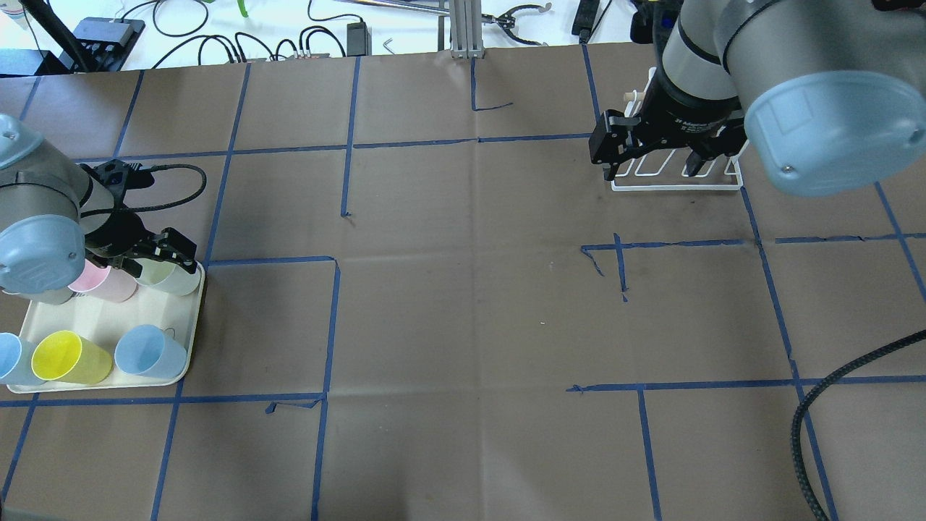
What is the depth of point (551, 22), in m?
1.212
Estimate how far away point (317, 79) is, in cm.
107.4
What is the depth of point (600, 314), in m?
0.827
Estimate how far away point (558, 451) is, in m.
0.745
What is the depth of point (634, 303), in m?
0.831
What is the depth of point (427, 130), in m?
0.997
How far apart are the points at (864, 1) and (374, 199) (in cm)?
77.4
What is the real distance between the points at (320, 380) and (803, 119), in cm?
72.9
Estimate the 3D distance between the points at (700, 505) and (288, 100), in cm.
102.9
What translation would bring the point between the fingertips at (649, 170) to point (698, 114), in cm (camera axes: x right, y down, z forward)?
-1.6, -1.8, -15.7
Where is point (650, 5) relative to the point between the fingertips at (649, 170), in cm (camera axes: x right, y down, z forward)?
-4.3, -12.9, -11.9
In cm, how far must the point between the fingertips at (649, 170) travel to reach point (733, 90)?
18.6
